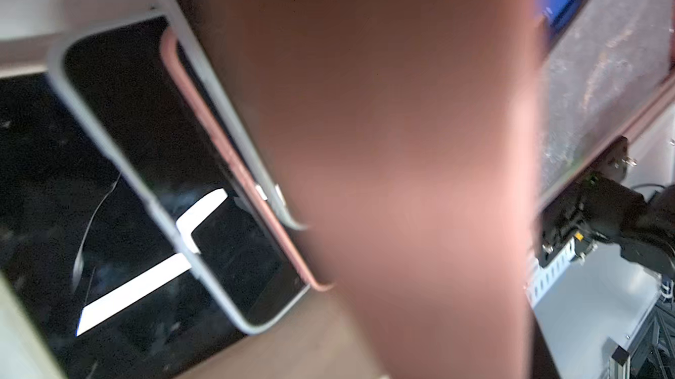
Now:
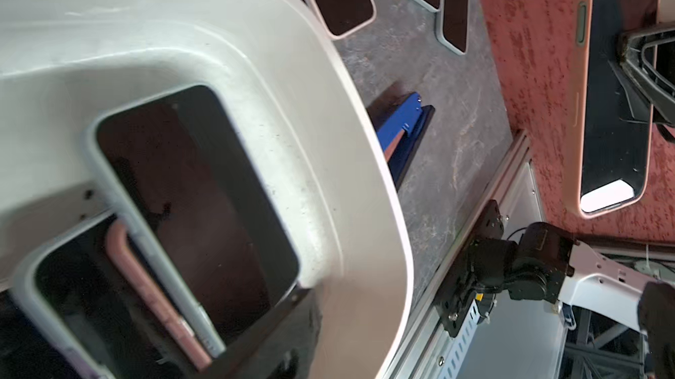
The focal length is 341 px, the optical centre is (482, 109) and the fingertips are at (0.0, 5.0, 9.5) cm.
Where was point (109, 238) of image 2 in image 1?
[162, 43]
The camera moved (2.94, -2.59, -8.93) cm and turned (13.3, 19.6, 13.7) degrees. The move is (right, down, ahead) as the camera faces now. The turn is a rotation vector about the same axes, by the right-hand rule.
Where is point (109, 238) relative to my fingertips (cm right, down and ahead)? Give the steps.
In image 1: (162, 43)
Lens distortion: small
With the camera's turn undone = (162, 43) rotated by (-13.3, -19.6, -13.7) degrees = (-188, 253)
Shift in x = -188 - 109 = -297 px
Pixels from centre = -188 - 482 = -670 px
Depth = (focal length * move right - pixels from centre * move ahead) / shift = (341 * 2.94 - (-670) * (-8.93)) / (-297) = (1002.54 - 5983.1) / (-297) = -4980.56 / (-297) = 16.8 cm
Right of the camera: about -18.5 cm
Down from the camera: about 6.0 cm
Offset = (right, down, depth) - fingertips = (-18.5, 6.0, 16.8) - (0.0, 5.0, 9.5) = (-18.5, 1.0, 7.3) cm
If I closed now, would that point be between the fingertips? no
